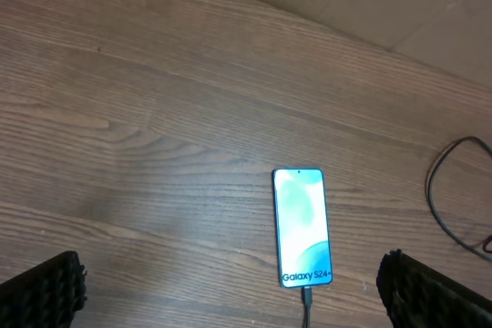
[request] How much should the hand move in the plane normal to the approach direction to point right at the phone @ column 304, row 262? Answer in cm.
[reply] Move 10.6 centimetres to the right and 21.9 centimetres down.
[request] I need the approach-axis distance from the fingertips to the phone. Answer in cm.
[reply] Roughly 22.6 centimetres ahead of the tips.
